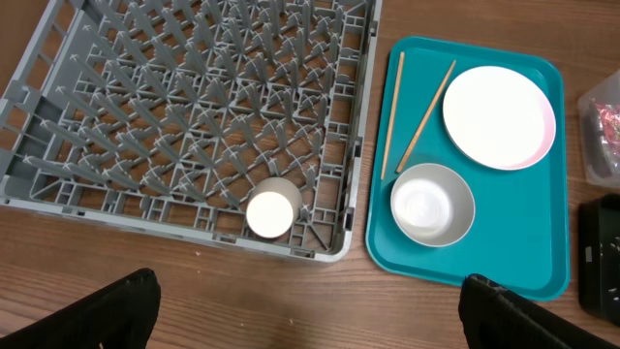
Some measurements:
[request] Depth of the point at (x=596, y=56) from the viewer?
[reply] 575 mm
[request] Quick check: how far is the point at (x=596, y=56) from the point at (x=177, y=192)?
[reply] 773 mm
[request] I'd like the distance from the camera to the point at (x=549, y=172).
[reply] 511 mm
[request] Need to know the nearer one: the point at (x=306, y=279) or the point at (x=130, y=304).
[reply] The point at (x=130, y=304)
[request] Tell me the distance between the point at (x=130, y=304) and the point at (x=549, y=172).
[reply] 615 mm
